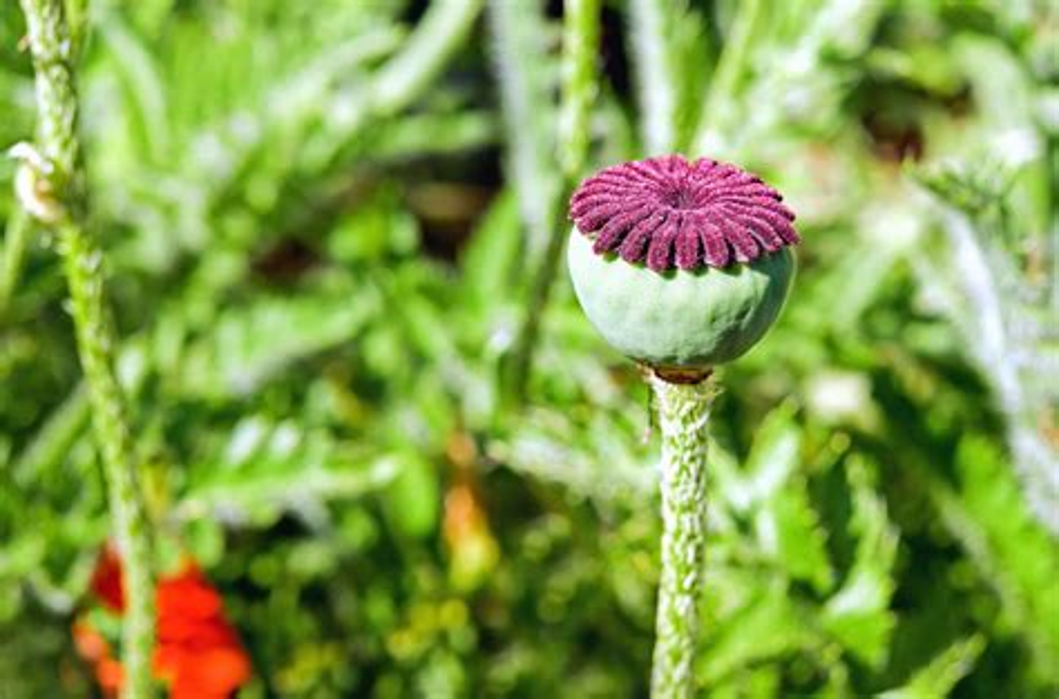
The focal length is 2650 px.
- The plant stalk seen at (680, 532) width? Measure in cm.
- 0.5 centimeters
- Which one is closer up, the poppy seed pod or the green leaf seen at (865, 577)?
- the poppy seed pod
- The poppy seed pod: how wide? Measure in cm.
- 2.7 centimeters
